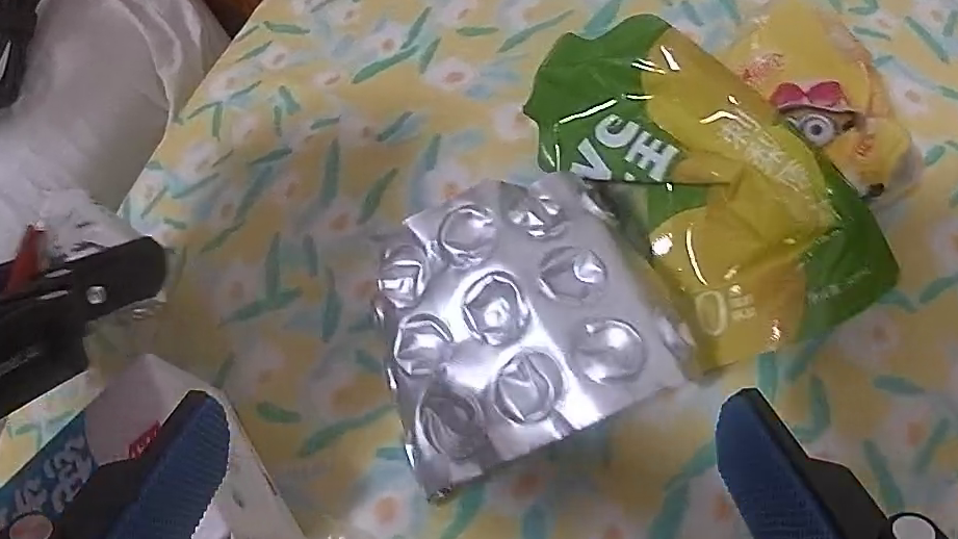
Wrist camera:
Is the silver foil blister pack narrow enough for gripper fingers that max out at 1 in? Yes or no?
No.
relative to the floral cloth @ (x=377, y=80), is the silver foil blister pack left or right in the picture?
right
Picture-wise, is the silver foil blister pack up or down from the floral cloth @ (x=377, y=80)?
down
Camera-relative depth: does the silver foil blister pack move closer or farther to get to the floral cloth @ (x=377, y=80)?
farther
